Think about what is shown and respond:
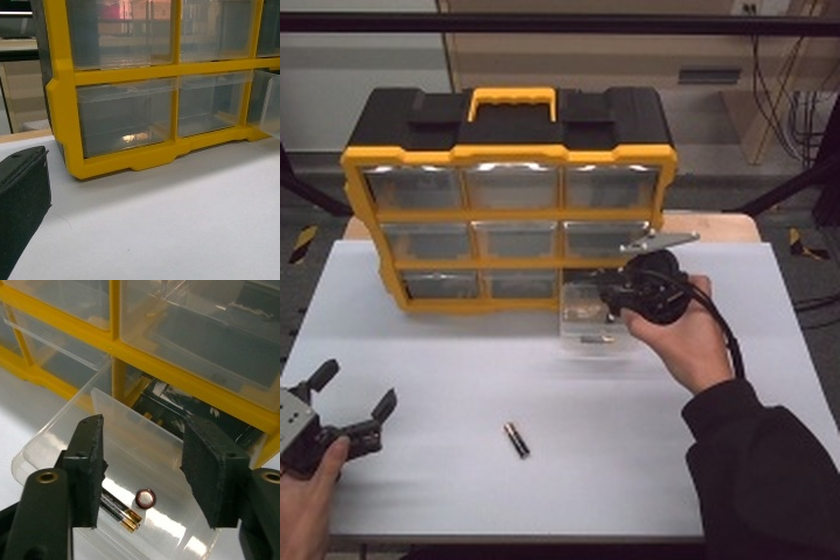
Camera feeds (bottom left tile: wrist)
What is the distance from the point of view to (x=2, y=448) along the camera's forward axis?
25.5 cm

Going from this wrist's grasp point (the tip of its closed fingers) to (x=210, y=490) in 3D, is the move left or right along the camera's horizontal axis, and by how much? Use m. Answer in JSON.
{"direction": "right", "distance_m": 0.022}

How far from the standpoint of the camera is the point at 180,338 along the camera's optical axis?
0.149 metres

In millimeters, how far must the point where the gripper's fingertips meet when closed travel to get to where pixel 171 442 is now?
75

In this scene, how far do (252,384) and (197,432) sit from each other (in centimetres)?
6.8

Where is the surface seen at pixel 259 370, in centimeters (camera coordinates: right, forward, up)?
(6.2, 13.6, 2.6)

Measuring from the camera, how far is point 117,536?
0.217 meters

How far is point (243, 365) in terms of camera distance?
0.139 metres

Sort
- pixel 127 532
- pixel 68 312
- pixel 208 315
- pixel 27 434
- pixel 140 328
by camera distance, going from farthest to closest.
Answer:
pixel 27 434 > pixel 127 532 > pixel 68 312 > pixel 140 328 > pixel 208 315

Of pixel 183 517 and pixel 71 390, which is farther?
pixel 71 390

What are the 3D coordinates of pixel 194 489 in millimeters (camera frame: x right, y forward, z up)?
(20, 97, -26)

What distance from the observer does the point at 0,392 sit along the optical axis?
0.962ft

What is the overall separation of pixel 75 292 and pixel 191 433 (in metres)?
0.133

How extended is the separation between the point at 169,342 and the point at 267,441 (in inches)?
3.31

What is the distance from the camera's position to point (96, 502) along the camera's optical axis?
8.0 cm

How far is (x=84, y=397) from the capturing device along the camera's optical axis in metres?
0.178

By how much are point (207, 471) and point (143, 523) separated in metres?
0.160

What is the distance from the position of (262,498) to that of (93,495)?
46 millimetres

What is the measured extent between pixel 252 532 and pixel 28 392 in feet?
0.938

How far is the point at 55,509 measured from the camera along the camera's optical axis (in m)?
0.057

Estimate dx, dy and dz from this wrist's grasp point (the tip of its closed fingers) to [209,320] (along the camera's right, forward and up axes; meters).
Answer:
(0.034, 0.019, 0.057)

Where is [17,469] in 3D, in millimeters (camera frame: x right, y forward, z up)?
(-72, 145, -29)

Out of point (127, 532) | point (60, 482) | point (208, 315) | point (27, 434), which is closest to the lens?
point (60, 482)

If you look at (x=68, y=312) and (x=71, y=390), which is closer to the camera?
(x=68, y=312)

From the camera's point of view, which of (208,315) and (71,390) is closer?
(208,315)

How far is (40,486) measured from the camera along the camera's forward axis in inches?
2.55

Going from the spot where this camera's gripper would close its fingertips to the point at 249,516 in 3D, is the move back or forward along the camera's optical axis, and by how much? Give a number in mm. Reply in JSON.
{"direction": "back", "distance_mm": 40}
